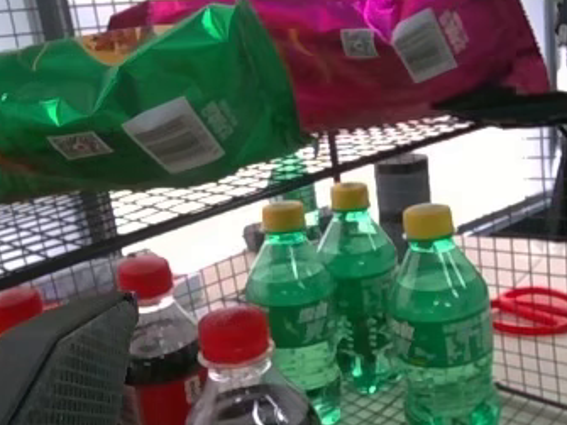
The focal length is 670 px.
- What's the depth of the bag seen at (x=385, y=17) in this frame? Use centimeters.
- Approximately 26.2 cm
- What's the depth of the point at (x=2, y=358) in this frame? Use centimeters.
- Approximately 7.4 cm
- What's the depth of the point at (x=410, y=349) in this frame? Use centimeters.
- Approximately 38.8 cm
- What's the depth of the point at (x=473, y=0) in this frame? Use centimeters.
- Approximately 25.7 cm
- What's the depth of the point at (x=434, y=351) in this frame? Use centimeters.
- Approximately 38.0 cm
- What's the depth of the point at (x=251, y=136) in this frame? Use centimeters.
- Approximately 24.3 cm
